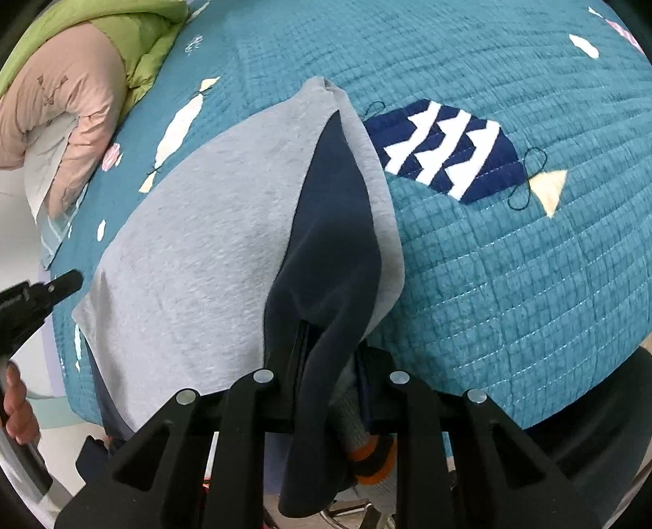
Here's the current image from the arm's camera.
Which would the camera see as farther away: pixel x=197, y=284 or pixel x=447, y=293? pixel x=197, y=284
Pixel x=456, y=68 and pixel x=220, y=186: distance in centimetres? 19.4
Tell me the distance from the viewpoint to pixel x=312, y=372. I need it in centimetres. 9.1
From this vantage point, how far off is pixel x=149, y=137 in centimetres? 28.2
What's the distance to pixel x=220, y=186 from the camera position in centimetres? 15.5
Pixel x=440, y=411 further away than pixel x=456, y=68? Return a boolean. False
